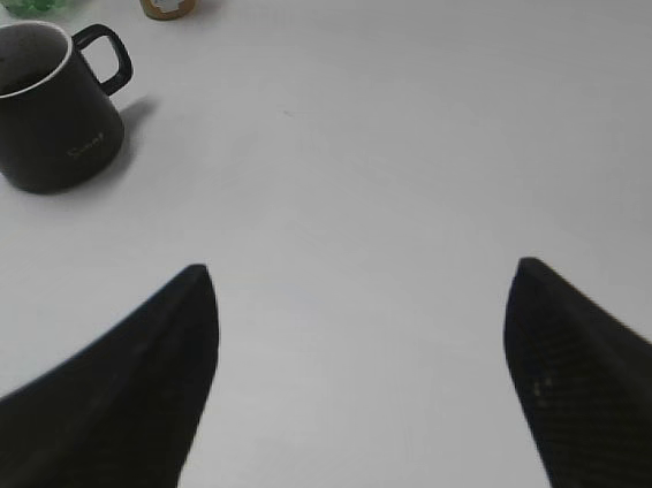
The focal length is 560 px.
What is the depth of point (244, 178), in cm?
41.6
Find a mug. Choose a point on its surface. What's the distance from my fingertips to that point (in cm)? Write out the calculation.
Where the fingertips would meet: pixel (365, 309), depth ~ 12.1 cm
Mug: pixel (60, 120), depth ~ 36.9 cm
Ahead = object depth - fingertip depth = 36.9 - 12.1 = 24.8 cm
Right of the fingertips ~ -20.0 cm
Down from the fingertips ~ -7.1 cm
Total distance = sqrt(ahead**2 + right**2 + down**2) = sqrt(24.8**2 + (-20.0)**2 + (-7.1)**2) = 32.6 cm
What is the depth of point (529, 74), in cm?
48.6
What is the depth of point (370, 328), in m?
0.341
